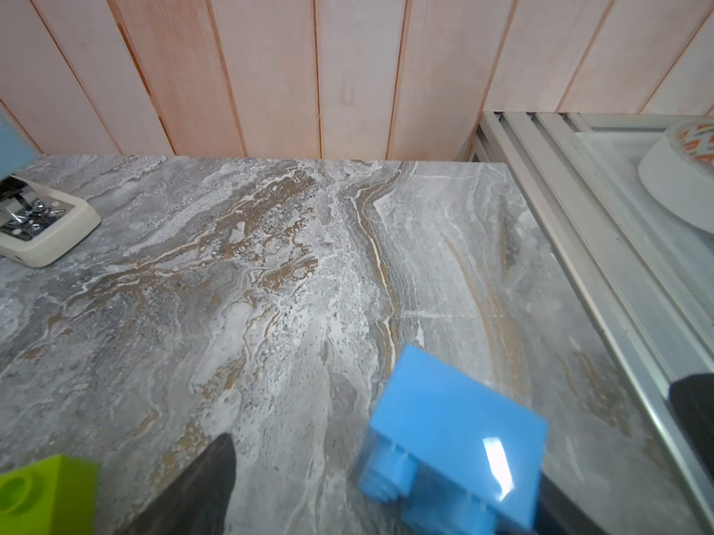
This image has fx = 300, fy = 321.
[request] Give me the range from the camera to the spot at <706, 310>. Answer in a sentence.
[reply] The distance from the camera to the spot at <706, 310> is 6.0 in.
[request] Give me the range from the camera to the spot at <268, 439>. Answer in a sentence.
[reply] The distance from the camera to the spot at <268, 439> is 4.4 in.
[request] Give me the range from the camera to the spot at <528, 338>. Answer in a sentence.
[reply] The distance from the camera to the spot at <528, 338> is 5.6 in.
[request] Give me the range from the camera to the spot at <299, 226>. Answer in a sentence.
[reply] The distance from the camera to the spot at <299, 226> is 7.1 in.
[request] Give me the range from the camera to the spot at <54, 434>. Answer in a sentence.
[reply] The distance from the camera to the spot at <54, 434> is 4.3 in.
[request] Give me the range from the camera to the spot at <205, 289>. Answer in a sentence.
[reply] The distance from the camera to the spot at <205, 289> is 5.9 in.
